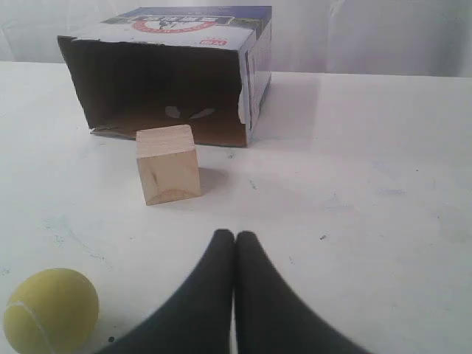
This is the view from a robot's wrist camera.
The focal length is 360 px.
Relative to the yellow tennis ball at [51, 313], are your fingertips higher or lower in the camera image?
higher
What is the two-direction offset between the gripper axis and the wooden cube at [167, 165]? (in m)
0.066 m left, 0.062 m down
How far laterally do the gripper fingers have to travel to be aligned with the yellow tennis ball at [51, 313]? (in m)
0.116 m left
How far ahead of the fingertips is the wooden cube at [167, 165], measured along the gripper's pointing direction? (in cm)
24.9 cm
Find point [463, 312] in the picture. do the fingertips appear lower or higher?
higher
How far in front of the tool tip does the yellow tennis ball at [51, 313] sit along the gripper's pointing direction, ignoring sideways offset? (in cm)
8.7 cm
